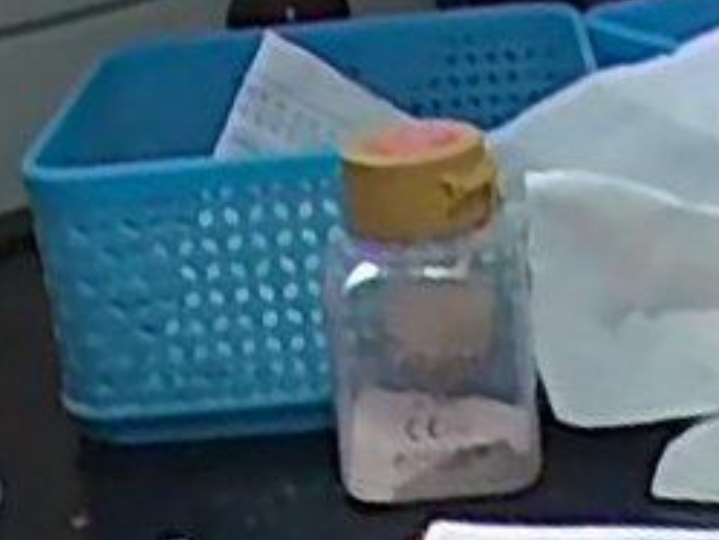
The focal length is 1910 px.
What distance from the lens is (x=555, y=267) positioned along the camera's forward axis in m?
0.389

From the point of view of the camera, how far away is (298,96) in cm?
48.2

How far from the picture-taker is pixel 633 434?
15.26 inches

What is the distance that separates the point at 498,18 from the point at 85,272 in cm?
16.4

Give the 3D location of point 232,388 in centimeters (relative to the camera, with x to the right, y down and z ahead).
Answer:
(-2.8, 2.6, 42.8)

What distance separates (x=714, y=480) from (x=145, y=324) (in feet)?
0.430

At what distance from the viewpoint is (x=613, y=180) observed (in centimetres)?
38.7

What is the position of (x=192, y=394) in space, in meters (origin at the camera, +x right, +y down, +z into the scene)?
(-0.037, 0.028, 0.429)

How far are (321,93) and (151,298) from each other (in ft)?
0.289

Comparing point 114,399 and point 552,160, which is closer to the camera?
point 552,160

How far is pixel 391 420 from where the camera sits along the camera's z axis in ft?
1.282

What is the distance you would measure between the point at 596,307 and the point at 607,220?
18 millimetres

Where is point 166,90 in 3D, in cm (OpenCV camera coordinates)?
(-5.3, -5.0, 53.3)

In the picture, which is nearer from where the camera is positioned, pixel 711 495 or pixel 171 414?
pixel 711 495

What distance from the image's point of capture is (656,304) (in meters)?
0.392

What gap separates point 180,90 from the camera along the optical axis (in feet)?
1.743

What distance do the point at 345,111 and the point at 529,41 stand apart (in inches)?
2.78

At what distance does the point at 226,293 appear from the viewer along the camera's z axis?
0.421 meters

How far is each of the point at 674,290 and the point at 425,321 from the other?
5.8 centimetres

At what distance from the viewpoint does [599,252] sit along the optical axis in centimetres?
38.9
